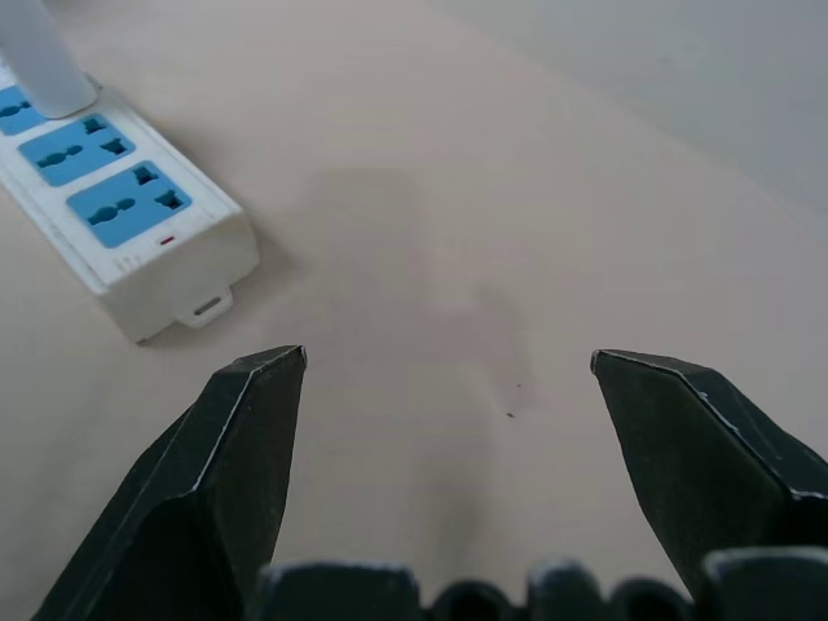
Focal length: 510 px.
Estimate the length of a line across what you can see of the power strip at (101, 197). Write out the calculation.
Actual size ≈ 6.1 cm
Edges: (51, 240), (168, 142)
Size in the image = √((168 − 51)² + (240 − 142)²) = 153 px
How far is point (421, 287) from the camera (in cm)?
21.7
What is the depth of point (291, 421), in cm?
9.4
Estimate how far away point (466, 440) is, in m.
0.174
